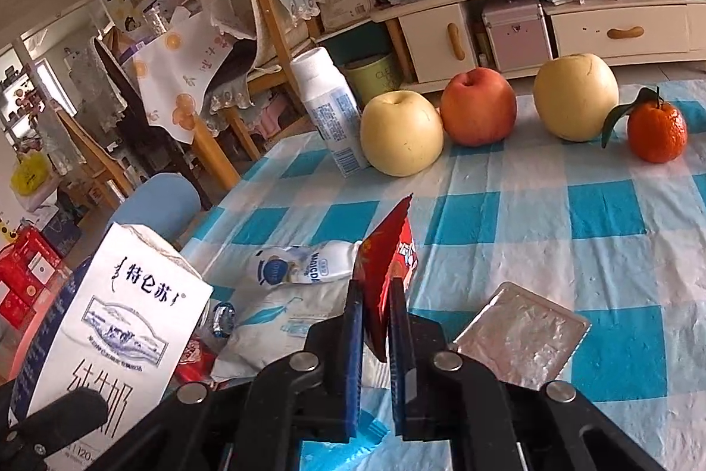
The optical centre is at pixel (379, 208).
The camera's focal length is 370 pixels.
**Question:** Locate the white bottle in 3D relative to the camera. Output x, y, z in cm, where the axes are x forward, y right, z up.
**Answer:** (34.8, -4.3, 8.8)

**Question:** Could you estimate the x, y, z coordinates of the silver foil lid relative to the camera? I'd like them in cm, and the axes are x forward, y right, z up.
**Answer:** (17.6, 8.1, -7.3)

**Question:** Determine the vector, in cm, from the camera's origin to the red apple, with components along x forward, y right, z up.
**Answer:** (31.1, 9.4, 8.1)

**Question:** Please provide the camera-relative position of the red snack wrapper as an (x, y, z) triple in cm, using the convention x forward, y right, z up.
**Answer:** (11.8, 0.4, -2.3)

